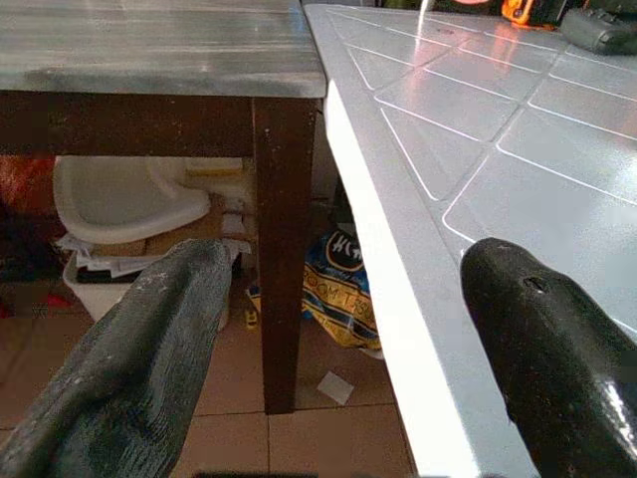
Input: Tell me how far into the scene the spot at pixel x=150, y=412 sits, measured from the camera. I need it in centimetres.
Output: Roughly 6.2 centimetres.
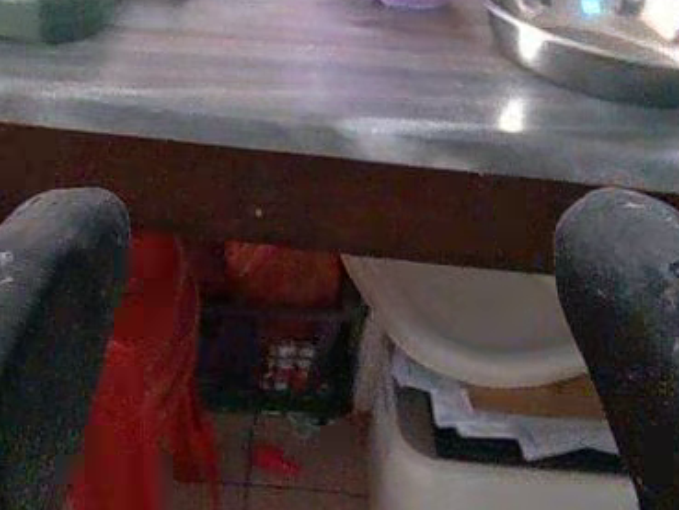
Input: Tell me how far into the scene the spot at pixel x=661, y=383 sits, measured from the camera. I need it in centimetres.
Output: Roughly 7.7 centimetres.
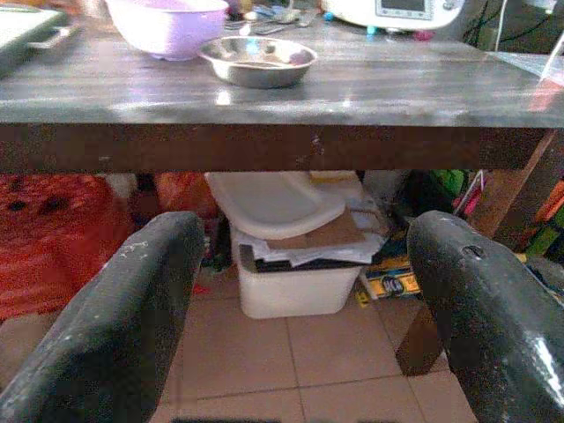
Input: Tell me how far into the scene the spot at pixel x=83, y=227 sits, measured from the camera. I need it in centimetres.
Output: Roughly 56.3 centimetres.
